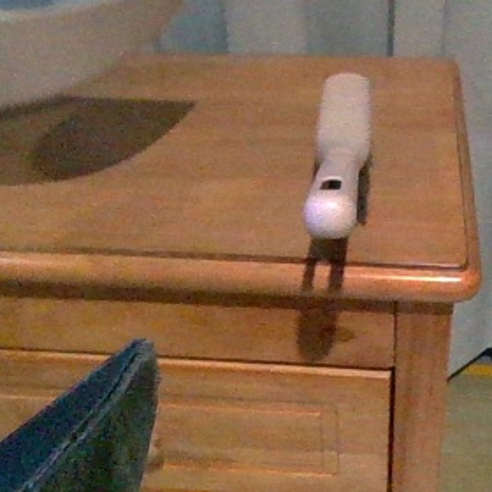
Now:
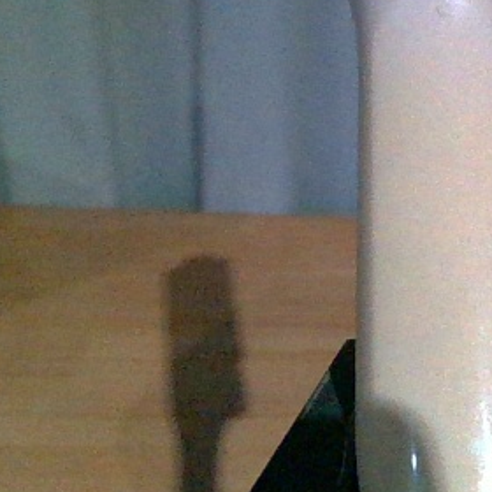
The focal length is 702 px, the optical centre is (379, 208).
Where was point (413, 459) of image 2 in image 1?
moved
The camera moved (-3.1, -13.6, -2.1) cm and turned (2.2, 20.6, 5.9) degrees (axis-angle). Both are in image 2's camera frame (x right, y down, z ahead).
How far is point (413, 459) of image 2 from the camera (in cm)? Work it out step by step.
In image 1: it moved, so can't triangulate
Depth ≈ 7.4 cm
